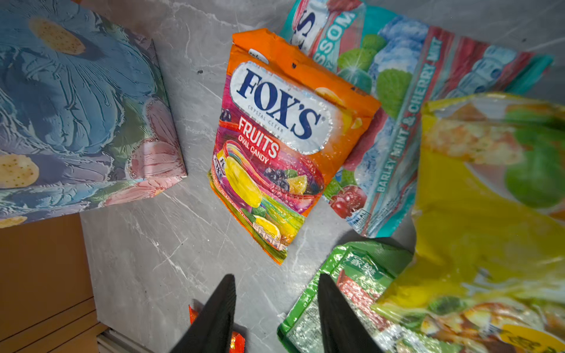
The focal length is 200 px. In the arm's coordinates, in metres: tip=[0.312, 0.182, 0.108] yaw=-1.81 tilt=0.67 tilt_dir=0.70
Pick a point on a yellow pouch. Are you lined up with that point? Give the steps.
Yellow pouch: at (489, 199)
Spot straight below the gripper: (336, 225)
Gap right in the image ≈ 0.081 m
Gap up in the image ≈ 0.041 m
Image right, in the arm's axes = (cos(yaw), sin(yaw)) = (cos(-1.81), sin(-1.81)) = (-0.237, -0.972)
Image up, in the arm's axes = (-sin(yaw), cos(yaw)) = (0.972, -0.237)
Move = gap right × image right + gap up × image up = 0.081 × (-0.237, -0.972) + 0.041 × (0.972, -0.237) = (0.021, -0.088) m
New position = tip + move = (0.312, 0.182) + (0.021, -0.088) = (0.333, 0.094) m
Length of the move = √(0.021² + (-0.088)²) = 0.090 m
Lined up (within 0.02 m)? 0.090 ≥ 0.02, so no
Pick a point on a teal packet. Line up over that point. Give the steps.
Teal packet: at (398, 106)
Spot straight below the gripper: (336, 225)
Gap right in the image ≈ 0.044 m
Gap up in the image ≈ 0.085 m
Image right, in the arm's axes = (cos(yaw), sin(yaw)) = (cos(-1.81), sin(-1.81)) = (-0.237, -0.972)
Image up, in the arm's axes = (-sin(yaw), cos(yaw)) = (0.972, -0.237)
Move = gap right × image right + gap up × image up = 0.044 × (-0.237, -0.972) + 0.085 × (0.972, -0.237) = (0.072, -0.063) m
New position = tip + move = (0.312, 0.182) + (0.072, -0.063) = (0.384, 0.119) m
Length of the move = √(0.072² + (-0.063)²) = 0.096 m
Lined up before the move (within 0.02 m)? 0.096 ≥ 0.02, so no
